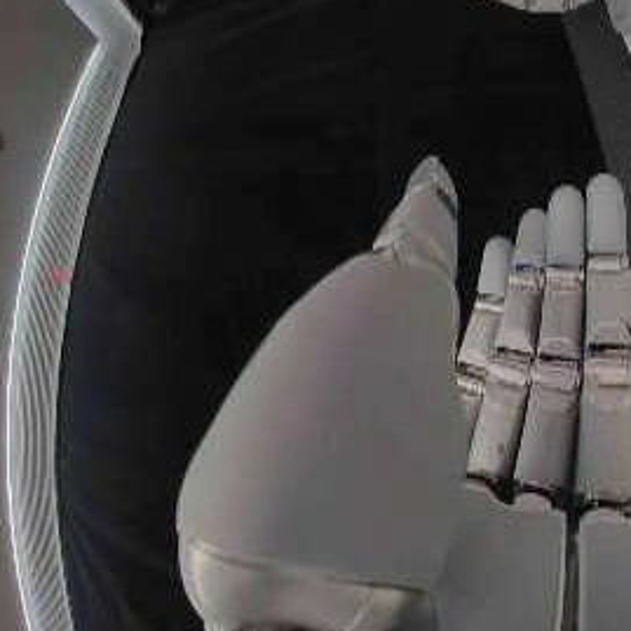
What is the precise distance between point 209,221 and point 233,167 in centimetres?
14.6

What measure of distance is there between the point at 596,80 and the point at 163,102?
141.7 cm

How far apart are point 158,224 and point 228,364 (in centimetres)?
49.0

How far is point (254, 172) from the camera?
878 mm

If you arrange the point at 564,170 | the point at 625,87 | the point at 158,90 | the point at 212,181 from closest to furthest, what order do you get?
the point at 625,87
the point at 564,170
the point at 212,181
the point at 158,90

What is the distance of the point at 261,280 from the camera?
796 millimetres

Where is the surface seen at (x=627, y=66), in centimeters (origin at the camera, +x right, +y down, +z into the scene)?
(32.6, -22.2, 18.8)

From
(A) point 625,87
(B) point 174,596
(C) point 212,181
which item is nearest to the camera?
(A) point 625,87

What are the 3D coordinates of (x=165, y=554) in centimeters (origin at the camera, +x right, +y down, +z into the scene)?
(-43.4, 51.4, 76.2)

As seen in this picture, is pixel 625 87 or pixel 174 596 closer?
pixel 625 87

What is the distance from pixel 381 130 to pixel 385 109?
0.192 ft

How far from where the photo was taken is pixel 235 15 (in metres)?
1.121

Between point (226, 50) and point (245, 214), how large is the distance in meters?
0.660

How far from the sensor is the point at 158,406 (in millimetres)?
849

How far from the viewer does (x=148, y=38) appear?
1.355 m

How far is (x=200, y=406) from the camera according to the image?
797mm

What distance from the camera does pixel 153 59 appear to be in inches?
50.22

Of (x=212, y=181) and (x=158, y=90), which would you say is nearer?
(x=212, y=181)

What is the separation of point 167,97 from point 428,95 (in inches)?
40.88

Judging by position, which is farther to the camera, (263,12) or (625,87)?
(263,12)

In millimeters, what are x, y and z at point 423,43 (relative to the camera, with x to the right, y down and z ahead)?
(279, -632, 747)

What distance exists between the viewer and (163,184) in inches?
40.35

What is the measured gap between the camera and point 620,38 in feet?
0.609
